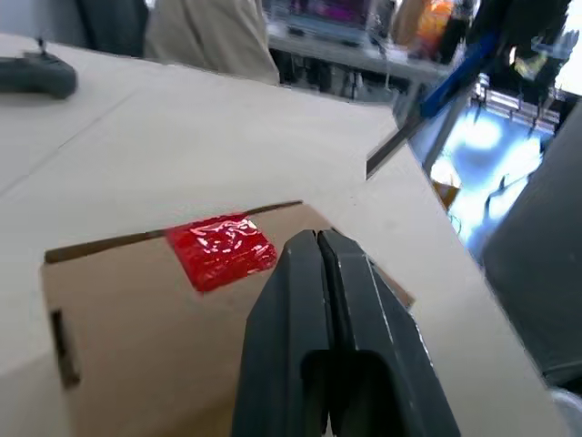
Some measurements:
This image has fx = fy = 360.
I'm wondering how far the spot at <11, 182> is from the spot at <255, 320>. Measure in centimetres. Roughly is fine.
34
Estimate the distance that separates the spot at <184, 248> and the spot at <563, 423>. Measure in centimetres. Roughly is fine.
25
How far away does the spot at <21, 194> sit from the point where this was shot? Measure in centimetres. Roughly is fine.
30
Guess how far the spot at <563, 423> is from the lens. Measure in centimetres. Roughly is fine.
22
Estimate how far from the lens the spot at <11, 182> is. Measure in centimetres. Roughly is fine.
31
